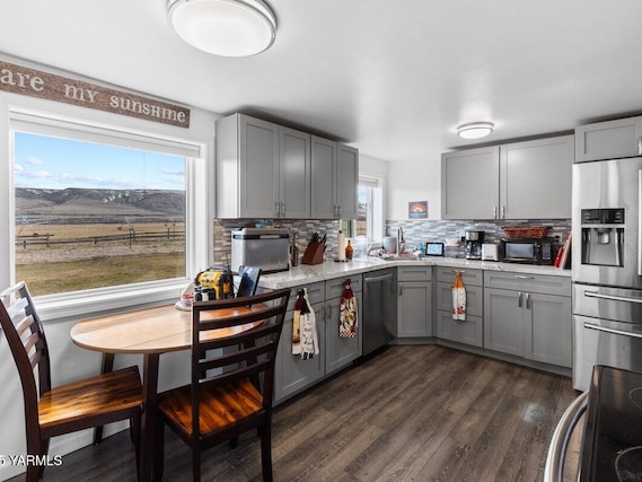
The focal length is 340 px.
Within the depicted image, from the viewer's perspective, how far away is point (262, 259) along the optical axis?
2.81 meters

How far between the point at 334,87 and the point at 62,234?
202 centimetres

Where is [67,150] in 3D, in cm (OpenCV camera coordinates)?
(-163, -58, 222)

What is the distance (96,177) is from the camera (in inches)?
92.6

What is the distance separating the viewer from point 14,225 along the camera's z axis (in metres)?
2.05

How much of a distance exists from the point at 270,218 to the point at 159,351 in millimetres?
1560

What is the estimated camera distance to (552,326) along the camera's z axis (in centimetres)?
305

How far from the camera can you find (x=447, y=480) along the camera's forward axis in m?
1.81

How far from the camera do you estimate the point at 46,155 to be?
2.16 m

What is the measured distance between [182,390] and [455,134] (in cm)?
322

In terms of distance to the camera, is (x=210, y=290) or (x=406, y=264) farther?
(x=406, y=264)

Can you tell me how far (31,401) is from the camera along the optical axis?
57.7 inches

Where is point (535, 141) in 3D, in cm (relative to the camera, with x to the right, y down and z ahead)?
(211, -98, 336)

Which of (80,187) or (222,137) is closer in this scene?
(80,187)

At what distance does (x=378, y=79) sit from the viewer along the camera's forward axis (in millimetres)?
2176

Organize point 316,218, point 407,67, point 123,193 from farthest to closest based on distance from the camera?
point 316,218 → point 123,193 → point 407,67

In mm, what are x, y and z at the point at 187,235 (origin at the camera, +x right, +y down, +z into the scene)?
(-1095, -47, 2834)

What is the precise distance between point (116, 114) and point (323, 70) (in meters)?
1.39

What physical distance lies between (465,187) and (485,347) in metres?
1.71

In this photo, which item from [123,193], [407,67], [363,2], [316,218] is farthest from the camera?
[316,218]

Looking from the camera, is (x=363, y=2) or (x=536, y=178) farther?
(x=536, y=178)

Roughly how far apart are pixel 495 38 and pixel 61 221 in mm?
2744

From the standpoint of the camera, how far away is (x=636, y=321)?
2.55 metres
